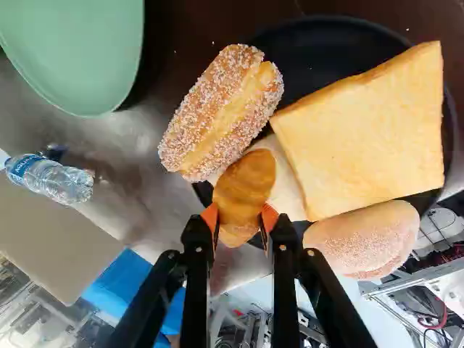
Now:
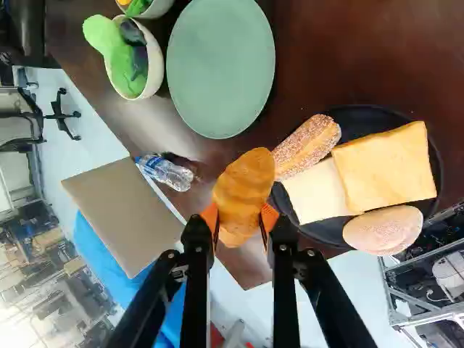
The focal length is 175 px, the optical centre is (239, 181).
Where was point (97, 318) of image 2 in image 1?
[83, 319]
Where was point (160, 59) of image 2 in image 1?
out of view
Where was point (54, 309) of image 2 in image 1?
[35, 320]
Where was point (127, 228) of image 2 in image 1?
[47, 249]
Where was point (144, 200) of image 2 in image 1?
[67, 208]
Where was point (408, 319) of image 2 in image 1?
[378, 286]
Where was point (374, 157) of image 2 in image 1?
[345, 127]
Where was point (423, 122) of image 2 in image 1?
[437, 46]
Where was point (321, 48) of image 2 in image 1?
out of view
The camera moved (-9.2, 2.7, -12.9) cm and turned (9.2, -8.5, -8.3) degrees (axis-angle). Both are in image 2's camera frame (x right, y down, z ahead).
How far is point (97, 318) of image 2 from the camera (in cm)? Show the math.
In image 1: (83, 319)
Lens distortion: too large to triangulate
Depth: about 402.1 cm
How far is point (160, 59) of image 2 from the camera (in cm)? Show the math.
In image 1: out of view, so can't triangulate
Depth: about 38.0 cm
